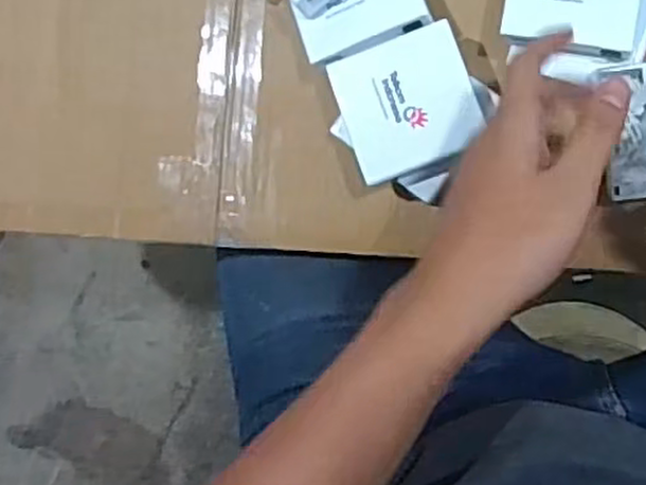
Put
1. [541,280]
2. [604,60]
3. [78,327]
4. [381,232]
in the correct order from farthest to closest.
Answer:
[78,327], [381,232], [604,60], [541,280]

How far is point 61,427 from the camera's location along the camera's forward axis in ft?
4.588

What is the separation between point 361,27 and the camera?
1.636 feet

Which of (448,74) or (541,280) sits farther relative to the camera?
(448,74)

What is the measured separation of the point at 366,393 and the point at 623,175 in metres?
0.231

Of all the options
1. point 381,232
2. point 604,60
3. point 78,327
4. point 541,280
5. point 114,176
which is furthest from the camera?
point 78,327

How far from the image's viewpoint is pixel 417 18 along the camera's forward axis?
489 millimetres

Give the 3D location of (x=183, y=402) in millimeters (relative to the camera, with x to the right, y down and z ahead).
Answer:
(-217, 254, 1370)

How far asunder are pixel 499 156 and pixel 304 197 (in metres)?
0.210

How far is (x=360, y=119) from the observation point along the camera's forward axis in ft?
1.618

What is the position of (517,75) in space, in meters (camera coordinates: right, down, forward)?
(0.099, -0.085, 0.379)

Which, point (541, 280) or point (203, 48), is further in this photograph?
point (203, 48)

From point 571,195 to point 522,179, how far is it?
0.024 metres

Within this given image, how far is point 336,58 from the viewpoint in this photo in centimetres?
50.1

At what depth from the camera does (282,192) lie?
55.6cm

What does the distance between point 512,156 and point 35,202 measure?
1.268ft

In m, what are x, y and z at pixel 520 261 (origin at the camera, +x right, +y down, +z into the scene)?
(0.091, 0.009, 0.353)

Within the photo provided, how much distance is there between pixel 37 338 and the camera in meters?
1.444

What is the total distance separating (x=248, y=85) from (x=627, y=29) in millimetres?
268

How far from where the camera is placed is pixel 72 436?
4.568 feet

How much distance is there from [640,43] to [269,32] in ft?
0.850

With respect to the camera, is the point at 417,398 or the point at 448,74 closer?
the point at 417,398

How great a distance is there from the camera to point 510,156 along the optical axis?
36.1 cm
